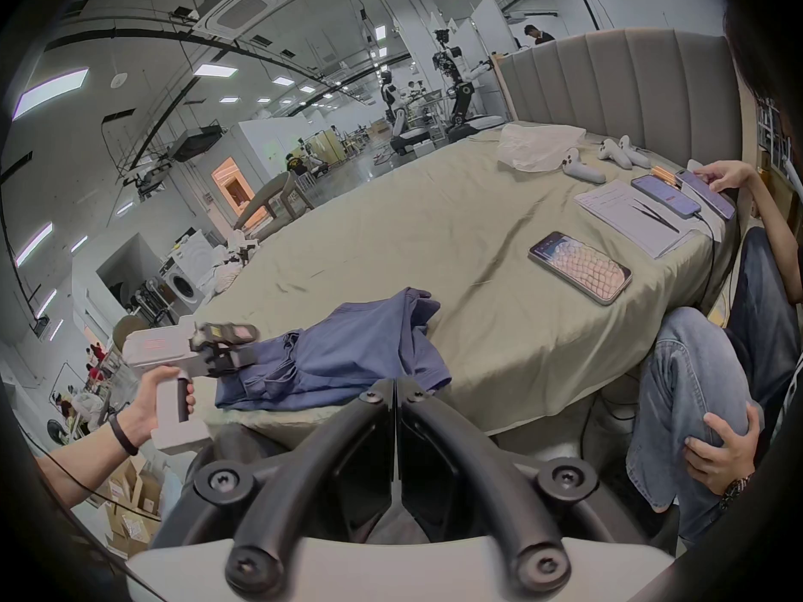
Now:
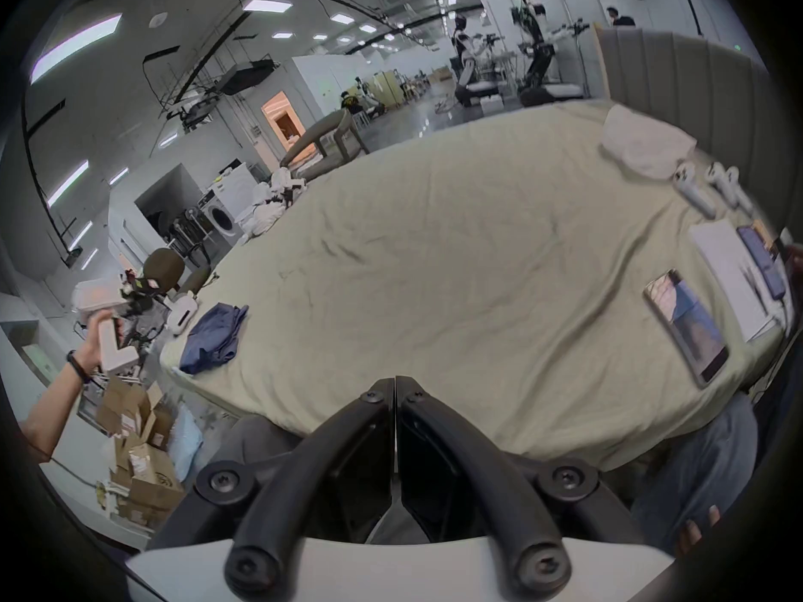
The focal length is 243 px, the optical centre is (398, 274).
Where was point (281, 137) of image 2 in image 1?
[232, 203]
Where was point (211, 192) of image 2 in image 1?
[170, 259]
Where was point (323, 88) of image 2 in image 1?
[269, 152]
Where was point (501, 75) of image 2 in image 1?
[432, 119]
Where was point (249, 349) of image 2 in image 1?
hidden
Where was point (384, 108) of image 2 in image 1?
[327, 167]
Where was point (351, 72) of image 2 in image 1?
[294, 134]
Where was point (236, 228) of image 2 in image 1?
[197, 294]
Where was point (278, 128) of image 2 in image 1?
[229, 195]
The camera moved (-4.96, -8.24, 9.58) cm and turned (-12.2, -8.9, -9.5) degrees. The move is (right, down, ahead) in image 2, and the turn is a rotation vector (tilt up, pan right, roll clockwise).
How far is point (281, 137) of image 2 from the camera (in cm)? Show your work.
In image 1: (232, 203)
Lens distortion: too large to triangulate
Estimated depth: about 631.1 cm
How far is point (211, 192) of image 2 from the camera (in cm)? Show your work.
In image 1: (170, 259)
Lens distortion: too large to triangulate
Estimated depth: about 204.4 cm
